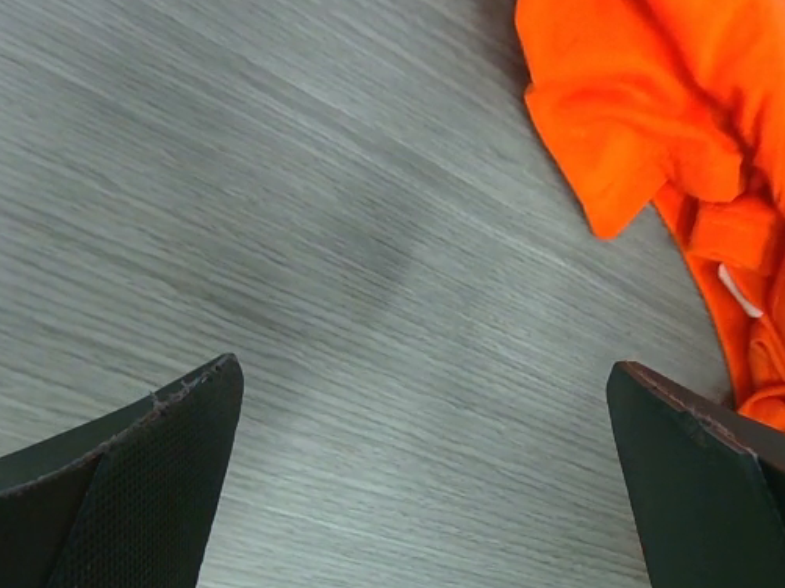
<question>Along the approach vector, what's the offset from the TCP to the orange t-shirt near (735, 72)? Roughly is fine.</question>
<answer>11 cm</answer>
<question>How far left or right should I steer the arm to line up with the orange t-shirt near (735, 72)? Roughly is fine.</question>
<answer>10 cm right</answer>
